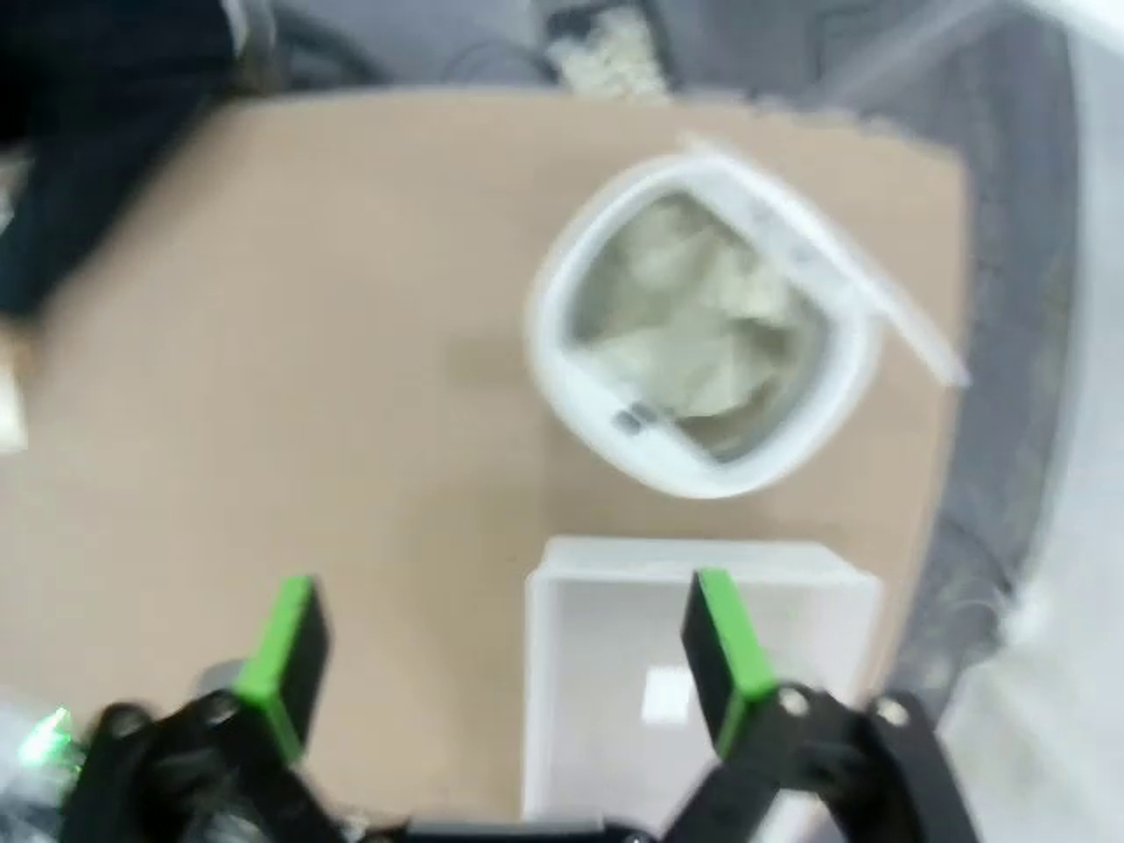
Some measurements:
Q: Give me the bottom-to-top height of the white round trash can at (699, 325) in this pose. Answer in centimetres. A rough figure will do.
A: 14
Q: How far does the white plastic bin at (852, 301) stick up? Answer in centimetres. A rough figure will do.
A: 14
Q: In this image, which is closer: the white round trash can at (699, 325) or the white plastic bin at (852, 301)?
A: white plastic bin
